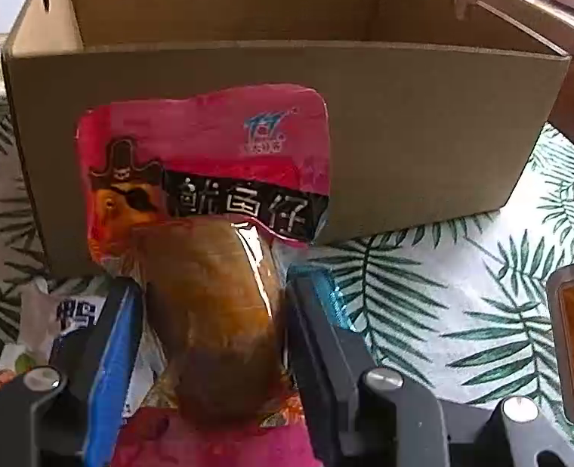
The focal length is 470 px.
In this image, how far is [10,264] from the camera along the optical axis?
0.698 ft

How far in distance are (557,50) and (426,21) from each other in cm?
13.8

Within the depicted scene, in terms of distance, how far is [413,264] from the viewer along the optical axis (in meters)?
0.266

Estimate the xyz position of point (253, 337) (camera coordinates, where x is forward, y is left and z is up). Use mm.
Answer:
(107, 7, -24)

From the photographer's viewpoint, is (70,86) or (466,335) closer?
(70,86)

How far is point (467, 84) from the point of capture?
0.211m

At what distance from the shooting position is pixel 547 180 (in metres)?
0.361

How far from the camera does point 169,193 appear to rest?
0.404 feet

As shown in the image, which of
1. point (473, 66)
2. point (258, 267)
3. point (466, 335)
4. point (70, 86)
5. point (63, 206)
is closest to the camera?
point (258, 267)

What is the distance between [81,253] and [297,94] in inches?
5.37

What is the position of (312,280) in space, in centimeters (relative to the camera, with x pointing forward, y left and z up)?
(11.9, -0.7, -1.2)

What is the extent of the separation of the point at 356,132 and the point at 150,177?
11.4 cm

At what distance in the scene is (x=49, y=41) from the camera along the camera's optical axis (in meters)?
0.201

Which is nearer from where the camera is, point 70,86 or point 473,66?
point 70,86

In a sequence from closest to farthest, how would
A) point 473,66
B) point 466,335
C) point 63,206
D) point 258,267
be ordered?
point 258,267, point 63,206, point 473,66, point 466,335

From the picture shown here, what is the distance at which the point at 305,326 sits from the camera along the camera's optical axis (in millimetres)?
103

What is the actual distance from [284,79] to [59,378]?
0.446ft

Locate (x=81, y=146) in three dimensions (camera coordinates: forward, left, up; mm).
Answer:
(125, 60, 25)

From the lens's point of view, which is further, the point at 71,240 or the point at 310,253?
the point at 310,253

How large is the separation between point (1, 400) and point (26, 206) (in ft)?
0.693

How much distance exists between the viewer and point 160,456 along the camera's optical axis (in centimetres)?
10.3

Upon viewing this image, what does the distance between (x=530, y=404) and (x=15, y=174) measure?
11.73 inches

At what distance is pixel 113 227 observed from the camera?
0.404 feet
